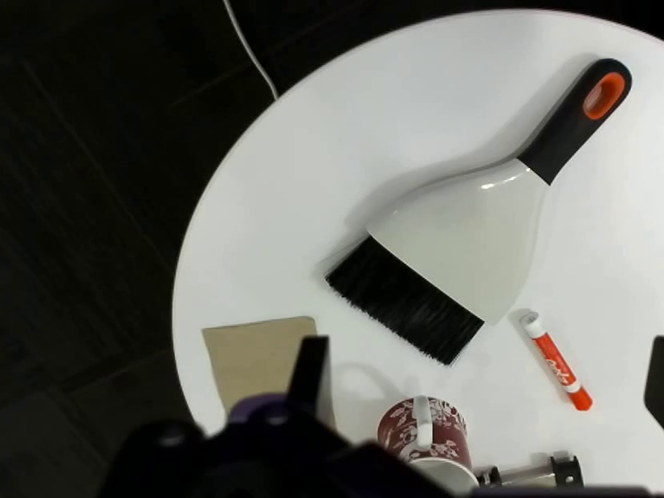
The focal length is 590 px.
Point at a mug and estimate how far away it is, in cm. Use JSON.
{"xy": [423, 428], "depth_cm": 49.7}
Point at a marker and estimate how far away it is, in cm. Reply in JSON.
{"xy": [580, 398], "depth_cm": 57.7}
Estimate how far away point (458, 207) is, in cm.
48.6
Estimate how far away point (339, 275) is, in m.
0.518
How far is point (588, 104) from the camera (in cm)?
45.7
